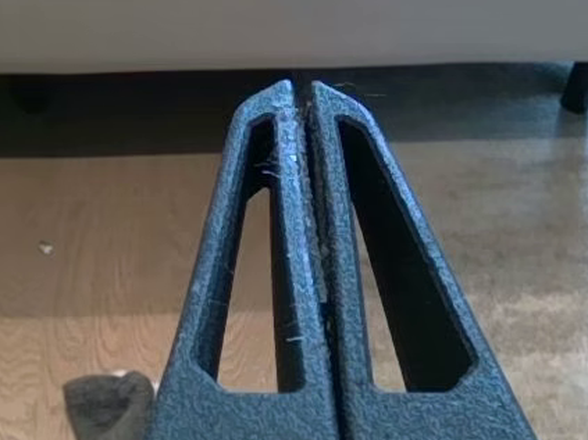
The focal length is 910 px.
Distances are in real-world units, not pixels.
[request] How far is the point at column 569, row 24 to the point at column 72, row 435? Answer in a sentence.
[reply] It's about 61.6cm.
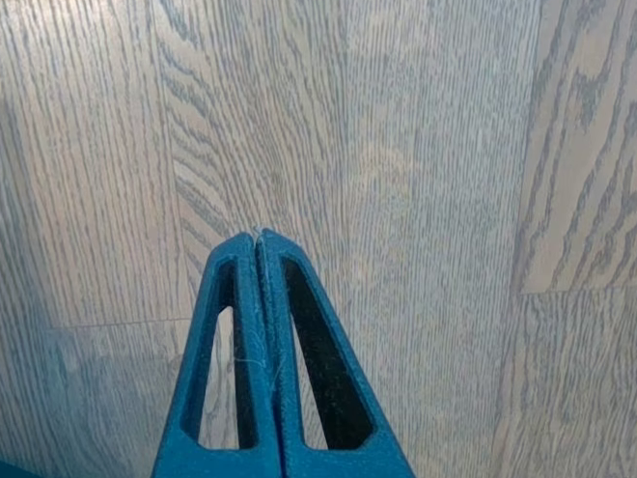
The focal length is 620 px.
[request] How far is the point at column 561, row 107 to the point at column 493, row 358? Answer in a sentence.
[reply] It's about 19.8cm.
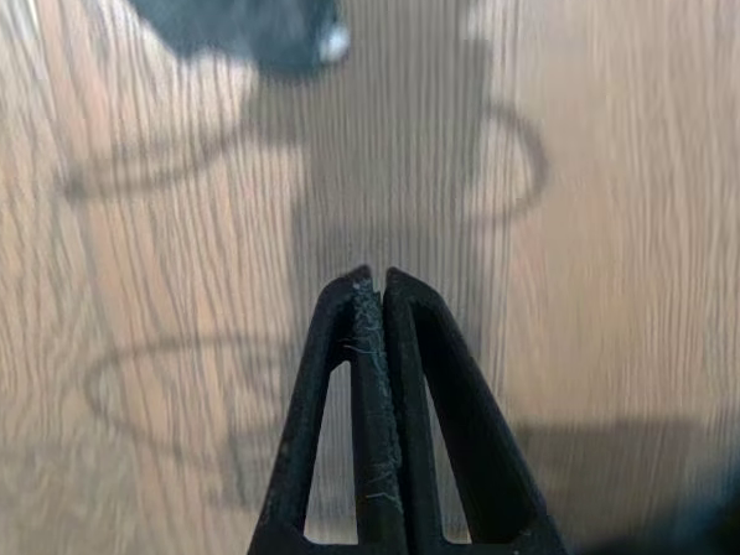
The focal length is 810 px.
[request] How far is the point at column 229, row 309 to the point at column 186, row 310? Answer in a sentence.
[reply] It's about 2.7cm.
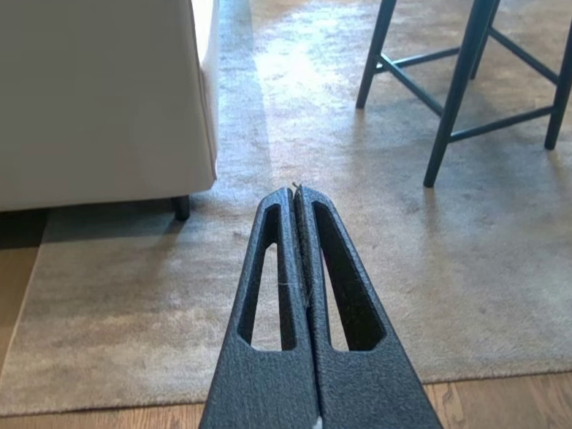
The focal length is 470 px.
[request] How far is the point at column 22, row 264 to the point at column 180, row 67? Answer in a sentence.
[reply] It's about 62.3cm.
